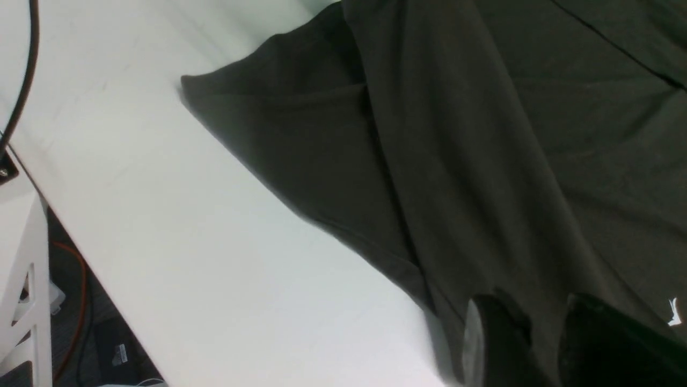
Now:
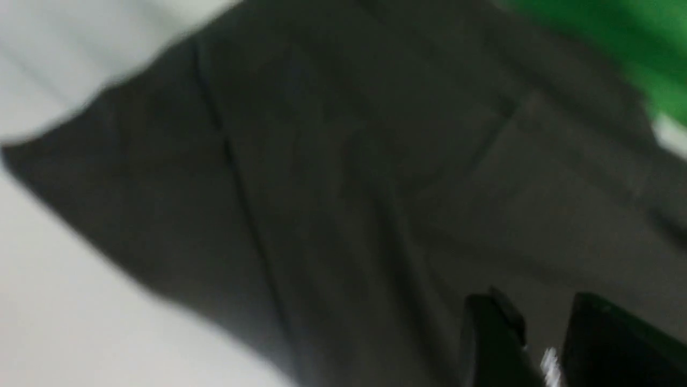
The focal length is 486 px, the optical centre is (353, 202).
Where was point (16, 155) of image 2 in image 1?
[193, 87]
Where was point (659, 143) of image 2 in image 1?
out of view
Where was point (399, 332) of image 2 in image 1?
[534, 288]
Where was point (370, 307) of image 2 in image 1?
[506, 259]
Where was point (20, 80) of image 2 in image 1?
[199, 24]
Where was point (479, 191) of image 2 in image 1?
[636, 158]
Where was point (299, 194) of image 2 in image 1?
[440, 143]
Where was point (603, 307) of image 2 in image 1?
on the gripper
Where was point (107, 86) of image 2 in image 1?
[271, 33]
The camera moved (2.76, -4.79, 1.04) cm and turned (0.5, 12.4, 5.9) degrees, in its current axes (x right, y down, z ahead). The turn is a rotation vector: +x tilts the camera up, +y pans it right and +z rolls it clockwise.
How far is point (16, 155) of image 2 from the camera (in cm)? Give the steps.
Same point in image 1: (193, 87)
Lens distortion: small
With the camera's turn undone = (193, 87) rotated by (-0.5, -12.4, -5.9) degrees = (53, 104)
Parallax in y = 104 - 155 = -51 px
Pixels from centre = 104 - 202 = -98 px
Depth = (focal length · move down - pixels from centre · move ahead) / parallax = (486 · (-4.79) - (-98) · 1.04) / (-51) = (-2327.94 - (-101.92)) / (-51) = -2226.02 / (-51) = 43.6 cm
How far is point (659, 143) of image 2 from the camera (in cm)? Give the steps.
Same point in image 1: out of view, so can't triangulate
Depth ≈ 55.5 cm
